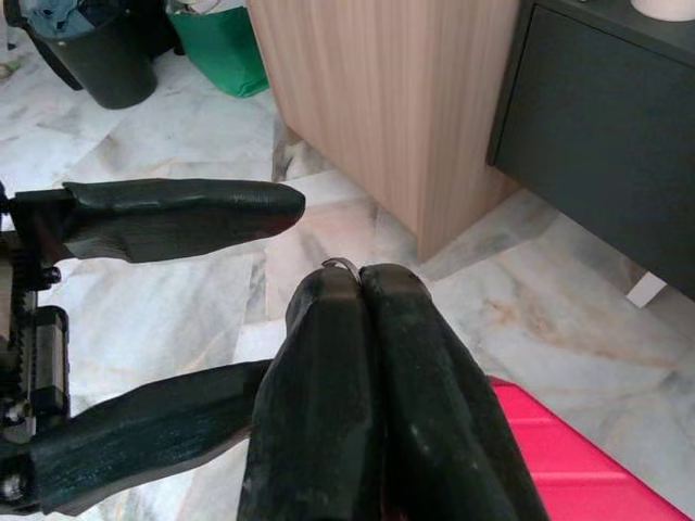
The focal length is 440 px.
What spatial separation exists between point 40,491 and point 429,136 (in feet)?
2.304

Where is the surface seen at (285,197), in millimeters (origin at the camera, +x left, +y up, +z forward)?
(20, 20, 146)

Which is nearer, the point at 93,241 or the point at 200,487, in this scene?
the point at 93,241

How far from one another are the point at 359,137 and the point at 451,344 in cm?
87.8

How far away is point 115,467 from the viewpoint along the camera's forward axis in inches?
3.85

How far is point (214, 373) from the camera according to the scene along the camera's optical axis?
10.7 centimetres

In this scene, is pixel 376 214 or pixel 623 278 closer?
pixel 623 278

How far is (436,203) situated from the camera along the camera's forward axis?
0.878 meters

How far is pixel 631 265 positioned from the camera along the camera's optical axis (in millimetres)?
959

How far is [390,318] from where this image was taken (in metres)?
0.071

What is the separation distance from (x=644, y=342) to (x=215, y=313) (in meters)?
0.921

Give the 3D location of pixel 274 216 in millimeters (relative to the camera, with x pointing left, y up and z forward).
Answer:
(23, 13, 142)

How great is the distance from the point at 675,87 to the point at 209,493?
96.6cm

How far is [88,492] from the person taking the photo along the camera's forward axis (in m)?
0.098

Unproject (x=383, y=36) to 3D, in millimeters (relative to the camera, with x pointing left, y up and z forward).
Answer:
(-59, 325, 643)

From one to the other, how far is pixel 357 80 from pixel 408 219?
31.1cm

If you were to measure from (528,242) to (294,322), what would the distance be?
104.4cm

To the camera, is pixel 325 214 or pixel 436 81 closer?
pixel 436 81

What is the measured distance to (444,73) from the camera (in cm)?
64.1

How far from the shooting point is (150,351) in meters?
0.997

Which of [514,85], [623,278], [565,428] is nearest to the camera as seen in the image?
[565,428]

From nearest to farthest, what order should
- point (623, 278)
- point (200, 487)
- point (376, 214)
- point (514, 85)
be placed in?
point (514, 85) < point (200, 487) < point (623, 278) < point (376, 214)

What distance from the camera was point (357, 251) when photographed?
1.068 metres
